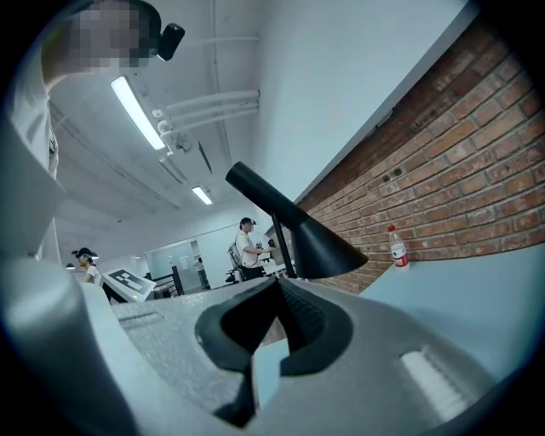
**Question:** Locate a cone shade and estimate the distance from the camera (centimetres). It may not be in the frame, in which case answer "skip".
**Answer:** (317, 243), 20 centimeters

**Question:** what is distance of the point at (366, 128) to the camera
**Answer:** approximately 43 centimeters

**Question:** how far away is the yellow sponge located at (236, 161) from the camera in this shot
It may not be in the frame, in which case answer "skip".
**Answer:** skip

